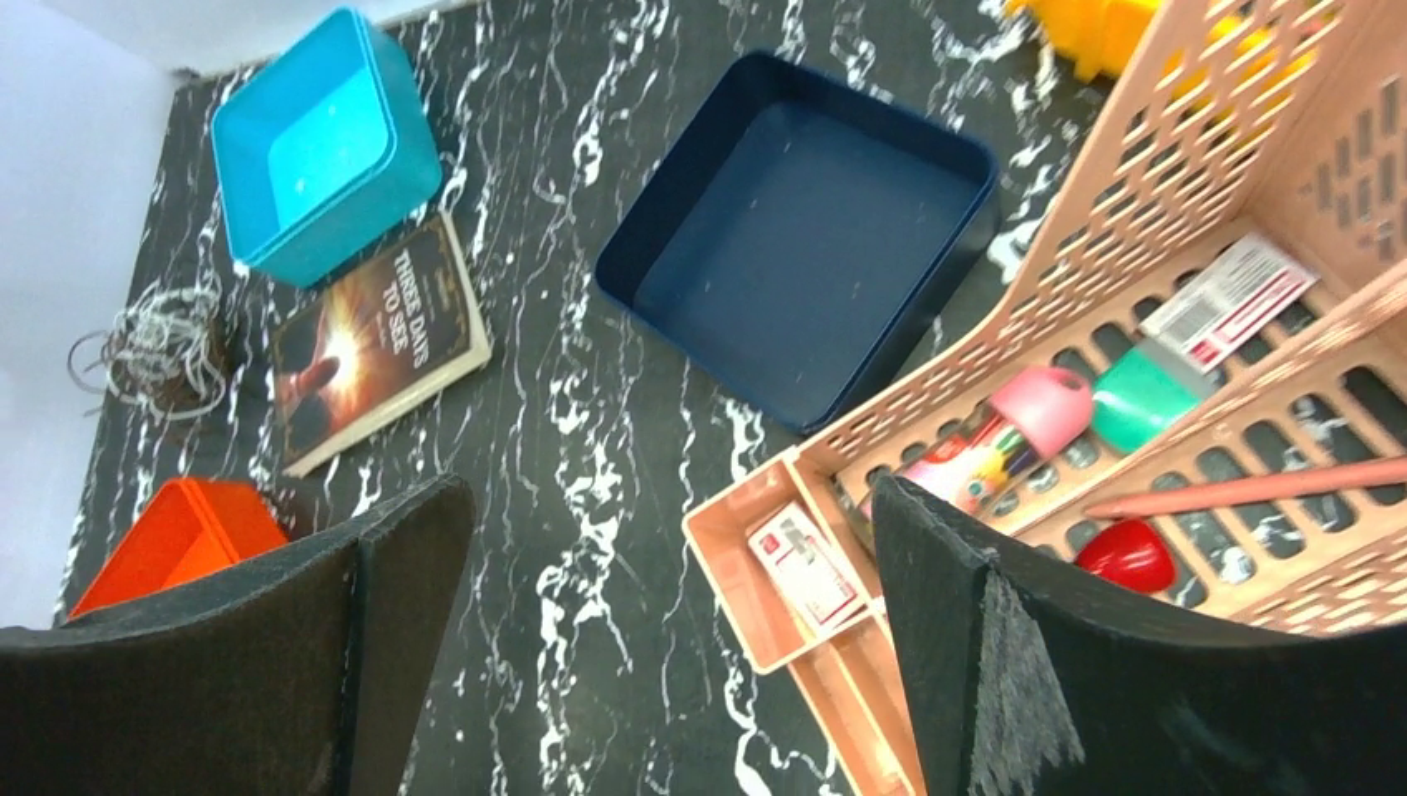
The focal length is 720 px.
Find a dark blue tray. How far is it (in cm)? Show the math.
Position in the image: (798, 241)
Edges: (707, 369), (893, 106)
Size in pixels = √((893 - 707)² + (369 - 106)²) = 322 px
Real size ≈ 19.1 cm
Depth = focal length · real size / size in pixels = 720 · 19.1 / 322 = 42.7 cm
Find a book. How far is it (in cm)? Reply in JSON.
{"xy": [384, 340], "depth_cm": 57.6}
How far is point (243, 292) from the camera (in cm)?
68.1
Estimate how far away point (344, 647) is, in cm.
9.8
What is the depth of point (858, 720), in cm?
38.0
